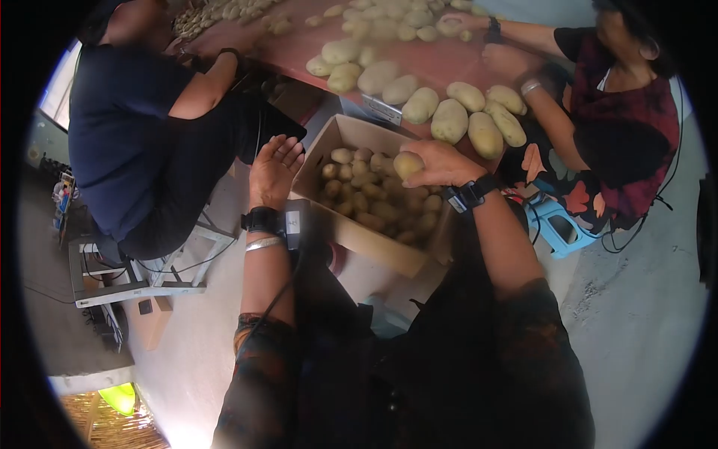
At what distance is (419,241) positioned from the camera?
2.149 ft

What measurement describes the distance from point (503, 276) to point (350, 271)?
57.7cm

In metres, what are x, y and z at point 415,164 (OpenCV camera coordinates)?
(0.078, -0.106, 0.344)

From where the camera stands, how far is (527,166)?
419mm

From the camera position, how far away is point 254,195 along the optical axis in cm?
29.8

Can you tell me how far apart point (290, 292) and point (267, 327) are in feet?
0.203

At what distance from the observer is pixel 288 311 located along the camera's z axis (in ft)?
0.948

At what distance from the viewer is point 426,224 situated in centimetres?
60.5

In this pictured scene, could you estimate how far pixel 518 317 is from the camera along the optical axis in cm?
21.3

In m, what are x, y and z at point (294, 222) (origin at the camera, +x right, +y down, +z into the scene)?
(-0.097, -0.013, 0.302)

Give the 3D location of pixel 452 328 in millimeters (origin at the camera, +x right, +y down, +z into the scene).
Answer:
(129, 143, 301)

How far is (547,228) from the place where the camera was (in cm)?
67.8

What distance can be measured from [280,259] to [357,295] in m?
0.544

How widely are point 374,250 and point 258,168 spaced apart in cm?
41.7

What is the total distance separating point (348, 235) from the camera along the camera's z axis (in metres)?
0.608

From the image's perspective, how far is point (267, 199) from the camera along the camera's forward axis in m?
0.304

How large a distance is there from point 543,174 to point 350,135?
570 millimetres
